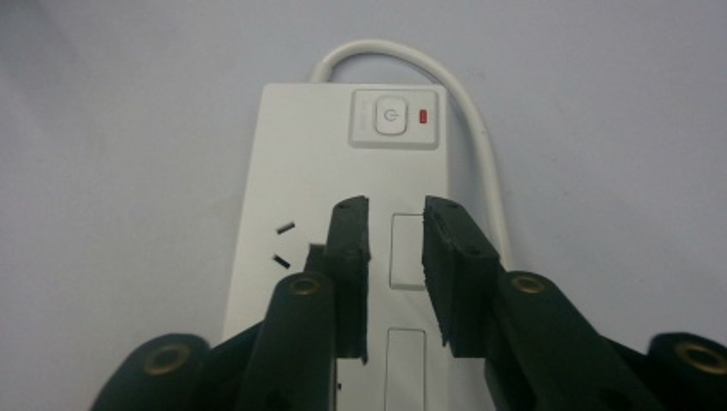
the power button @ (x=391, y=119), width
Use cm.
1.2 cm
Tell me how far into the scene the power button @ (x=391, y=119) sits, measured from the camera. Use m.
0.159 m
